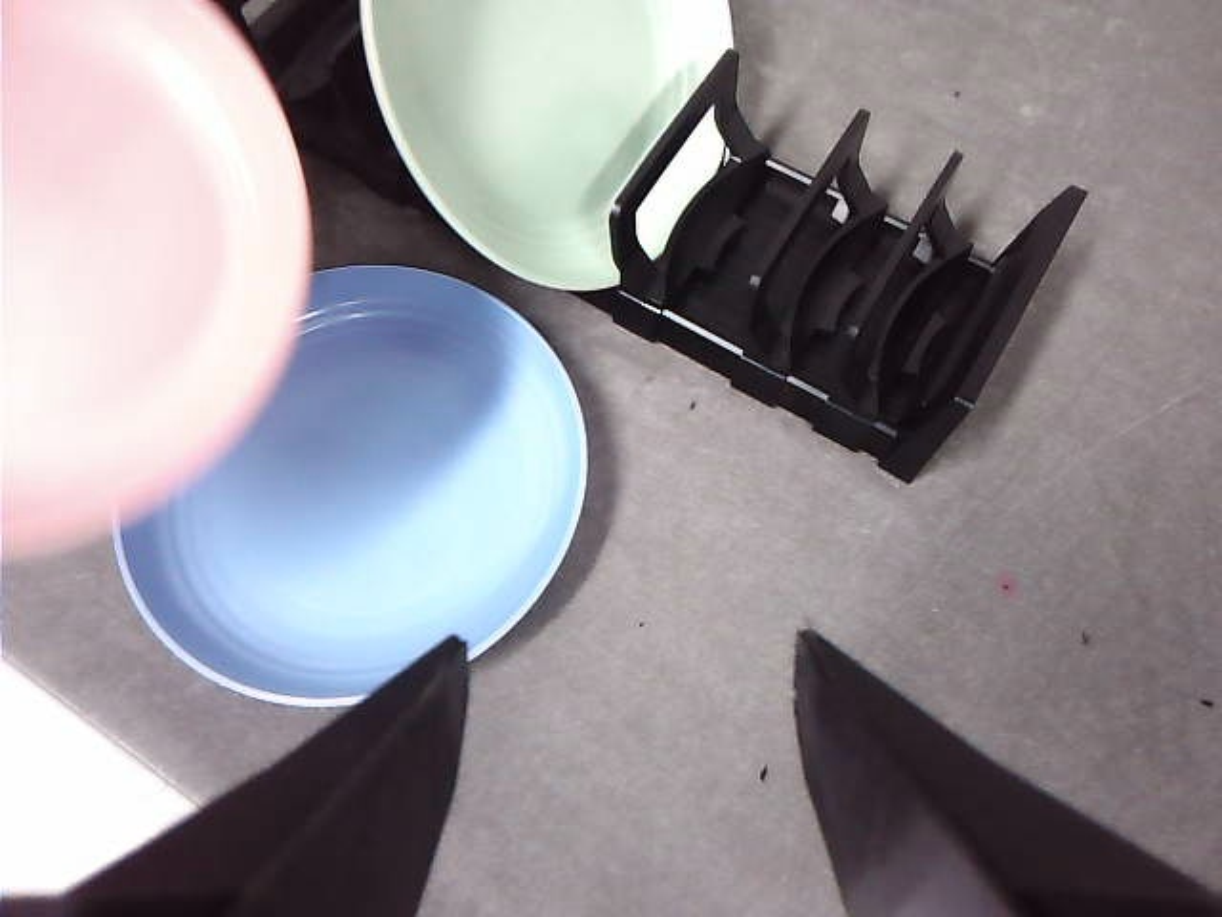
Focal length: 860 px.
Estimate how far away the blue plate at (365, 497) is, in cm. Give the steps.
Physical size ≈ 19.6 cm
Opposite edges: (232, 690), (520, 316)
Size in the image = sqrt((520 - 232)^2 + (690 - 316)^2) = 472 px
Depth = focal length * physical size / size in the image = 860 * 19.6 / 472 = 35.7 cm
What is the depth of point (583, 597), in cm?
37.2
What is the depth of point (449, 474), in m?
0.388
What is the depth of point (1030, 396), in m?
0.407
